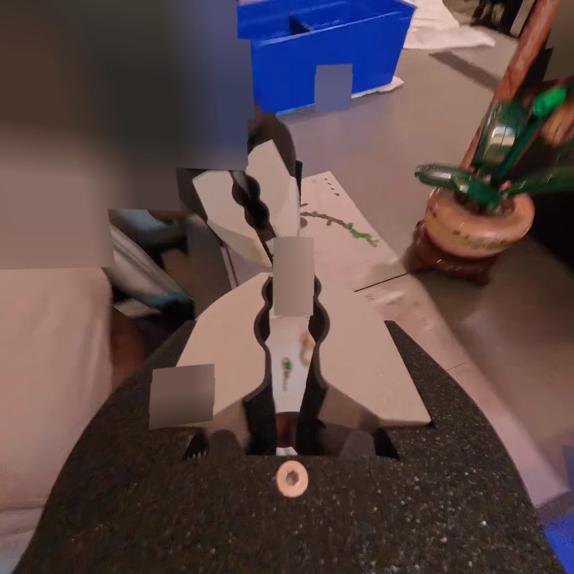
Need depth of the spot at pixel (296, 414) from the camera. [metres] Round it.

I'd estimate 0.21 m.

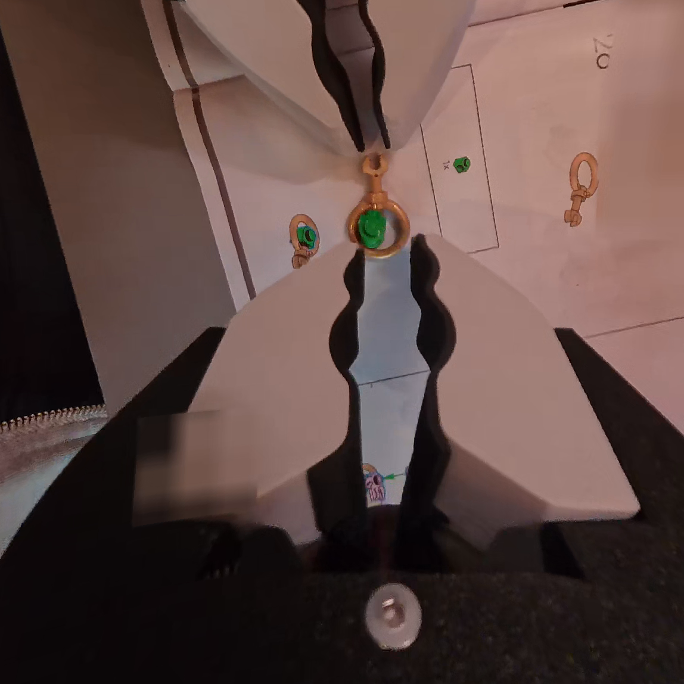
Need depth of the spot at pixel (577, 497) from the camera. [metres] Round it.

I'd estimate 0.06 m.

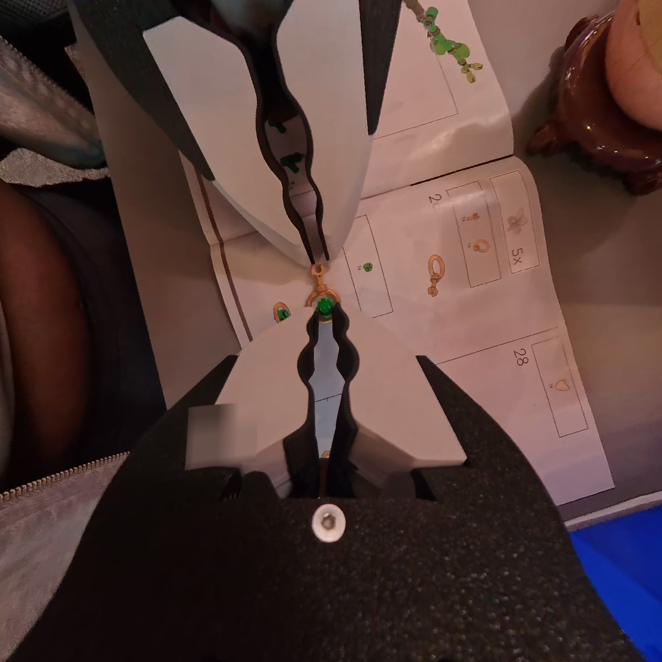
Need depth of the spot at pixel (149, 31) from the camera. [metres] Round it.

I'd estimate 0.08 m.

